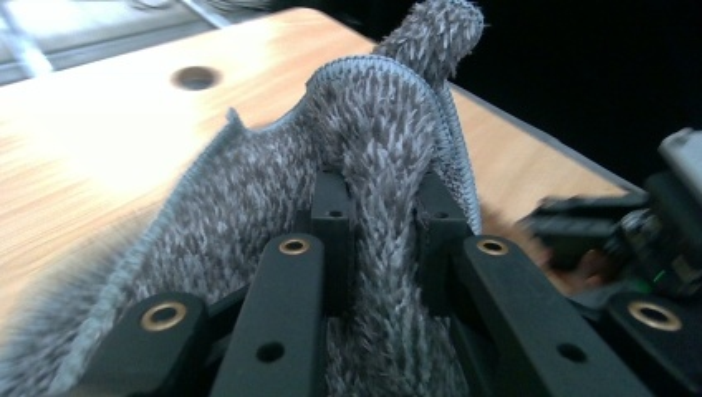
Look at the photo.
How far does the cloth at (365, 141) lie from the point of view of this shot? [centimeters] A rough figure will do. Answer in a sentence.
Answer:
The cloth at (365, 141) lies at roughly 10 centimeters from the camera.
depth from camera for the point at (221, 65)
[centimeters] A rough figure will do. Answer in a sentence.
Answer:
The z-distance from the camera to the point at (221, 65) is 43 centimeters.
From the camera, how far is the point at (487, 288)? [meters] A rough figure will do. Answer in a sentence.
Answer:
Relative to the camera, the point at (487, 288) sits at a depth of 0.06 meters.
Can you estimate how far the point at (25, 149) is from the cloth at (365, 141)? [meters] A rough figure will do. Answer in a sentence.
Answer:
Measured in 3D, the distance from the cloth at (365, 141) to the point at (25, 149) is 0.35 meters.
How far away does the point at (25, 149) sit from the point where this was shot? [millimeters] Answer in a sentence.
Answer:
From where the picture was taken, the point at (25, 149) is about 307 millimeters away.
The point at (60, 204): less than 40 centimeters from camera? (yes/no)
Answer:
yes
